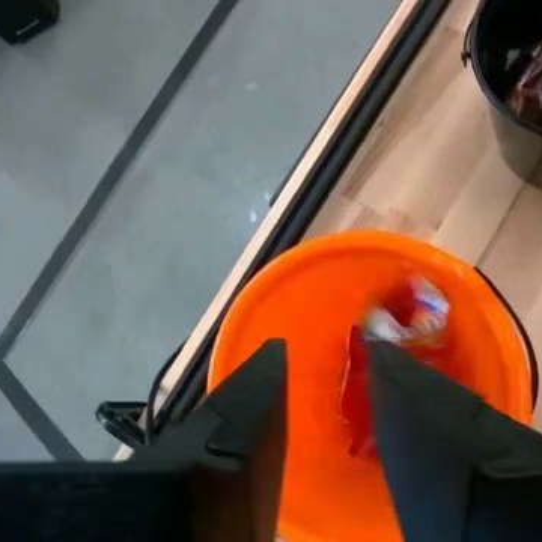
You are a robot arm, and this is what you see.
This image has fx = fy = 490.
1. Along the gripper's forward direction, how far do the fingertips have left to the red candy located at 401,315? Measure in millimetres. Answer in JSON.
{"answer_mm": 188}
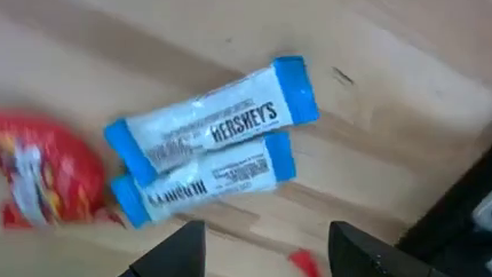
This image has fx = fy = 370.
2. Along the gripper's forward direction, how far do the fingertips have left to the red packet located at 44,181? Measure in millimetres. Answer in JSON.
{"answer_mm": 55}
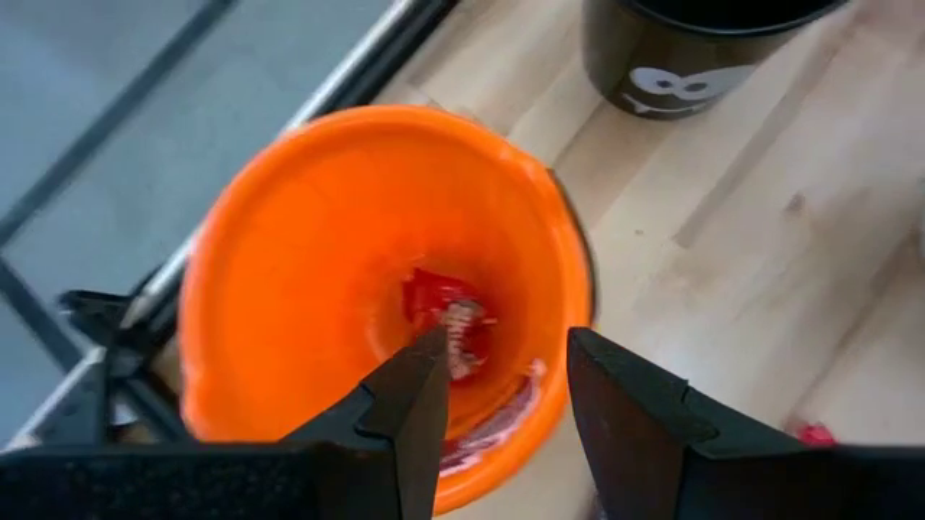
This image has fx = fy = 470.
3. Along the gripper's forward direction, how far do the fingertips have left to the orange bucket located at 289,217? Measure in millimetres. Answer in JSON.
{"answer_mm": 125}
